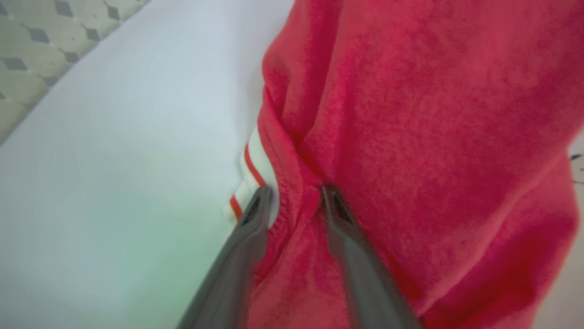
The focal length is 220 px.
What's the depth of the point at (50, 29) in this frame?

Roughly 95 millimetres.

